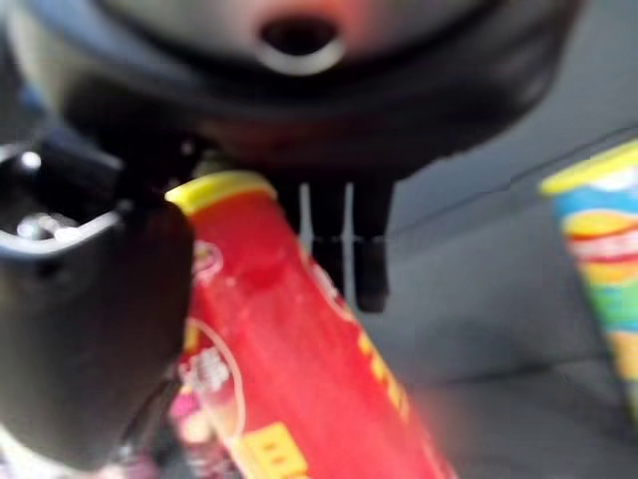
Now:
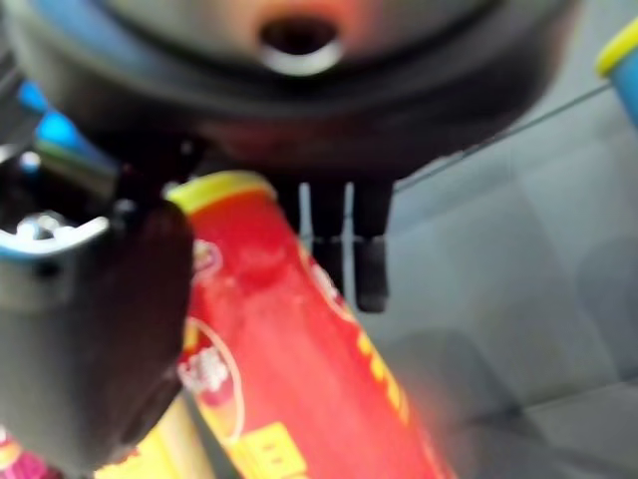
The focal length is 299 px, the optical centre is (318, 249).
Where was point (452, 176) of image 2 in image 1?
[485, 211]
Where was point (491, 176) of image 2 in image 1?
[518, 212]
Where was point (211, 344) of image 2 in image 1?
moved
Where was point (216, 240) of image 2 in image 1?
moved
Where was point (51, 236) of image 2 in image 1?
on the gripper
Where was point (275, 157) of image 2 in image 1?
on the gripper
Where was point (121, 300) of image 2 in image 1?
on the gripper
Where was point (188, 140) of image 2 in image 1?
on the gripper
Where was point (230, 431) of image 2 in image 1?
moved
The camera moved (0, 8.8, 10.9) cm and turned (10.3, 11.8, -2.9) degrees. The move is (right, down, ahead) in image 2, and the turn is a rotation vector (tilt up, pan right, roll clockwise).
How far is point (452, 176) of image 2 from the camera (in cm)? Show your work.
In image 1: (485, 211)
Lens distortion: small
With the camera's turn undone = (485, 211) rotated by (-10.3, -11.8, 2.9) degrees = (411, 272)
Disparity in y = 272 - 176 = 96 px
Pixels from centre = 272 - 249 = 23 px
Depth = (focal length * move down - pixels from centre * move ahead) / disparity = (299 * 8.8 - 23 * 10.9) / 96 = (2631.2 - 250.7) / 96 = 2380.5 / 96 = 24.8 cm
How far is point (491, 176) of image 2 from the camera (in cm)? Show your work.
In image 1: (518, 212)
Lens distortion: small
With the camera's turn undone = (518, 212) rotated by (-10.3, -11.8, 2.9) degrees = (438, 275)
Disparity in y = 275 - 176 = 99 px
Pixels from centre = 275 - 249 = 26 px
Depth = (focal length * move down - pixels from centre * move ahead) / disparity = (299 * 8.8 - 26 * 10.9) / 99 = (2631.2 - 283.4) / 99 = 2347.8 / 99 = 23.7 cm
